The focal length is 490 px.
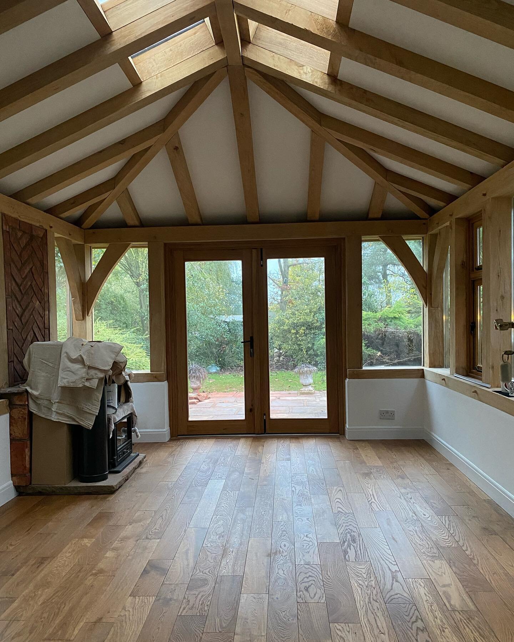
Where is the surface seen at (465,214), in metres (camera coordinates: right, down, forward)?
(1.91, -0.97, 4.52)

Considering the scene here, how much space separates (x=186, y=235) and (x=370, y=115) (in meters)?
2.57

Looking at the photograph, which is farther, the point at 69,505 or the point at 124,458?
the point at 124,458

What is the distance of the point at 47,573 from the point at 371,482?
253 cm

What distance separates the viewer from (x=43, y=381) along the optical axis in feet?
13.1

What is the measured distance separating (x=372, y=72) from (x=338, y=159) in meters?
1.69

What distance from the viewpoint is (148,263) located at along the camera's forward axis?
18.9 ft

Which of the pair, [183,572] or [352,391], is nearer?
[183,572]

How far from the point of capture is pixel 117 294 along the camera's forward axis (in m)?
5.82

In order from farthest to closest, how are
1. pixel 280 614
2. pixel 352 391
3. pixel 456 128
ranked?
pixel 352 391 > pixel 456 128 > pixel 280 614

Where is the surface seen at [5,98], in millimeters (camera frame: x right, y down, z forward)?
(-1549, -1373, 3051)

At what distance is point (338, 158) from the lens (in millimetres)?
4977

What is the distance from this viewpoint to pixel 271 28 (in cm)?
336

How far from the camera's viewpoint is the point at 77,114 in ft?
12.1

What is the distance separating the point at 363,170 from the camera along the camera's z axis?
4.86 meters

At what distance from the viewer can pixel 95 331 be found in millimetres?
5852

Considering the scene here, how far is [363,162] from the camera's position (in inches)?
185

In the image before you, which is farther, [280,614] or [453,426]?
[453,426]

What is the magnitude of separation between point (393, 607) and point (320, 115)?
3.72 metres

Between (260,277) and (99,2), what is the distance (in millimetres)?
3386

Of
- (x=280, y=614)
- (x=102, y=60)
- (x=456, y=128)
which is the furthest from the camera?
(x=456, y=128)

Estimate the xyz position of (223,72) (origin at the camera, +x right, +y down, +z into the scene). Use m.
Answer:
(-0.26, -1.96, 3.89)

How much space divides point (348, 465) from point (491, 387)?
147 cm
